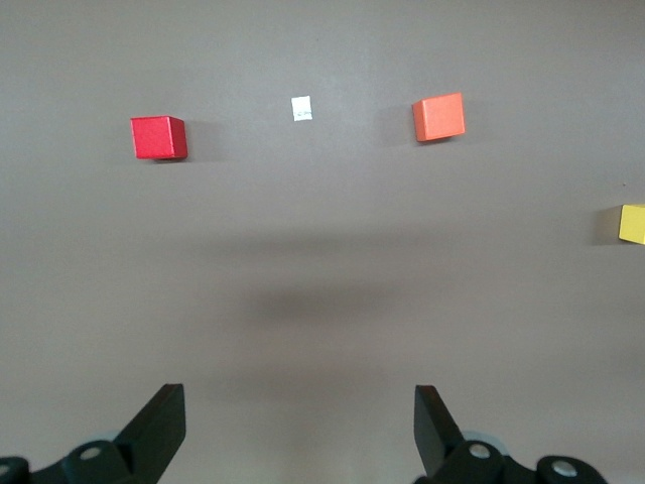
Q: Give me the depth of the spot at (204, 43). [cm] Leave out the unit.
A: 49.6
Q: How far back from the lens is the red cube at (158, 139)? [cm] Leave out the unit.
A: 48.4
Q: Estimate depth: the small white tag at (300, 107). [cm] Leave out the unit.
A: 51.6
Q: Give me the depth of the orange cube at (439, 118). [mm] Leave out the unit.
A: 479
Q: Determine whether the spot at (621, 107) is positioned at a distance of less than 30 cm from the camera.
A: no
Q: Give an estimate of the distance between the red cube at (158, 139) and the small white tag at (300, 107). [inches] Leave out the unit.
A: 7.3
